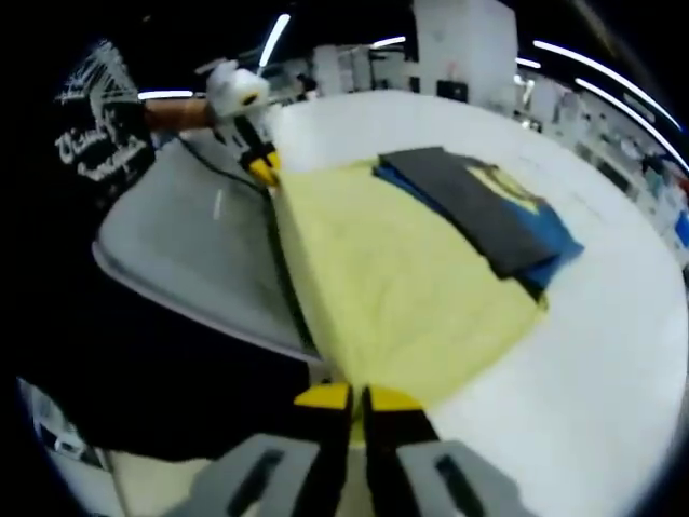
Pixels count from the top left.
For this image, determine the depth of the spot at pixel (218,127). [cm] The spot at pixel (218,127) sits about 24.1 centimeters away.
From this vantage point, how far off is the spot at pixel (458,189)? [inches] The spot at pixel (458,189) sits about 11.0 inches away.
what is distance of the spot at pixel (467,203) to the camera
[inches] Looks like 10.0 inches.
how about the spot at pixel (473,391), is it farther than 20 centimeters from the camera no
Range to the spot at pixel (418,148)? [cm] 37.7 centimeters or so.
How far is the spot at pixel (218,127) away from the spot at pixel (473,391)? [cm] I get 40.0 centimeters.
